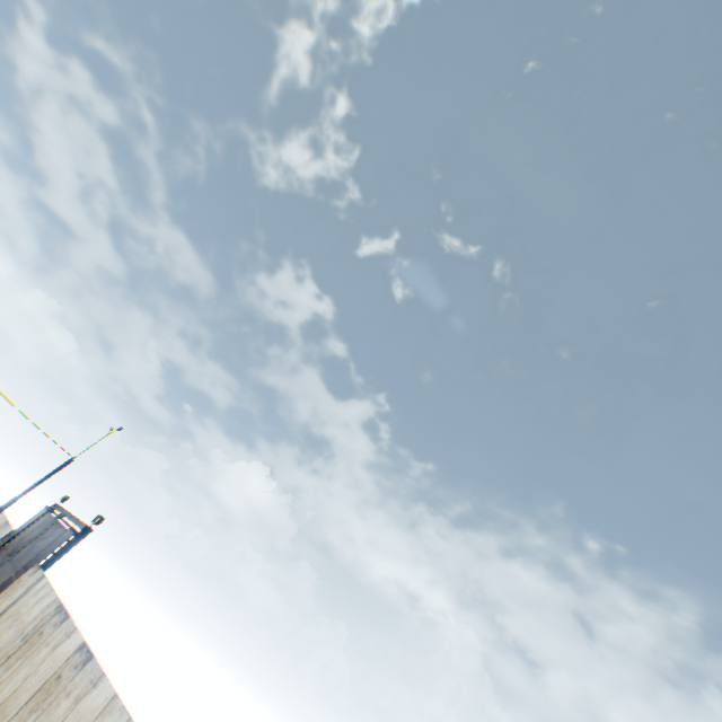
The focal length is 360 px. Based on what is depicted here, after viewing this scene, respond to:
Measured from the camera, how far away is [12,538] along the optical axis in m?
26.1

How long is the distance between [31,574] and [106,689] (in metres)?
13.3

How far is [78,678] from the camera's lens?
35.1ft

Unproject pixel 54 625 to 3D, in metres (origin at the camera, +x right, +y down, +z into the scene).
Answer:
(-11.54, 9.97, 13.60)

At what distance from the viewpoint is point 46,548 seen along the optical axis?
20.7 m

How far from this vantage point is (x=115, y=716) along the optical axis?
898 cm

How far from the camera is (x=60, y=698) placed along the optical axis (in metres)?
10.3

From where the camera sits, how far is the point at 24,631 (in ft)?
46.8

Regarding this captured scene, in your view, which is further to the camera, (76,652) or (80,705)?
(76,652)

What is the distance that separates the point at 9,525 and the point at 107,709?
1118 inches

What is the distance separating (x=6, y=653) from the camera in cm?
1352

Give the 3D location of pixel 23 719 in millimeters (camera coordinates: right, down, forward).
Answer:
(-9688, 10271, 10352)

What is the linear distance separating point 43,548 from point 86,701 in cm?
1600

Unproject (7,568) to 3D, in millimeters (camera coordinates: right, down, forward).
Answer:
(-20864, 12212, 21297)

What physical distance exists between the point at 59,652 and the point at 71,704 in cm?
306

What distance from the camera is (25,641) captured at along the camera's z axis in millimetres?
13625

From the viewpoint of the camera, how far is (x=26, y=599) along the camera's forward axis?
646 inches

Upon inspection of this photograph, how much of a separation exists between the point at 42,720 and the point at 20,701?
1.93m

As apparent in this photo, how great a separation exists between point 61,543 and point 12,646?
7638mm
